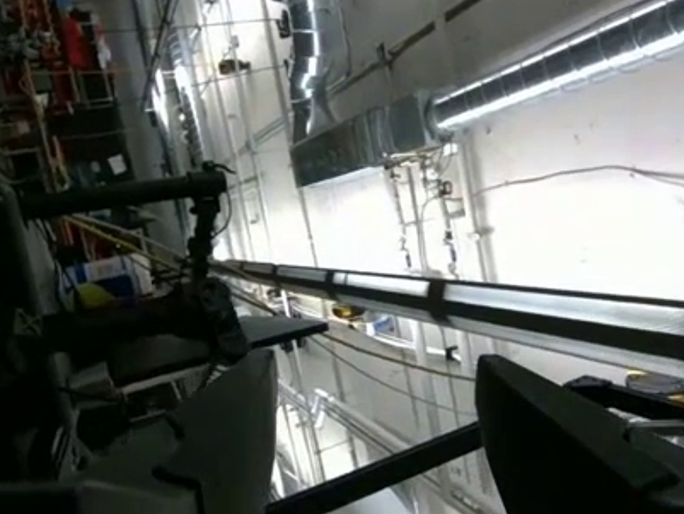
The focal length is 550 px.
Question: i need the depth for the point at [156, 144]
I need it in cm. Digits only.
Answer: 503.0

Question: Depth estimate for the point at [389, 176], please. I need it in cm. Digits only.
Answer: 334.7

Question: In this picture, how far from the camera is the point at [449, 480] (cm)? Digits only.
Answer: 352.0

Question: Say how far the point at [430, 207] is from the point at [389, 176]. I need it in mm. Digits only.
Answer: 344

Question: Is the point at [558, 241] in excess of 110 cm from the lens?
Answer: Yes.

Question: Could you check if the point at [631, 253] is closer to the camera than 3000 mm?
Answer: Yes.

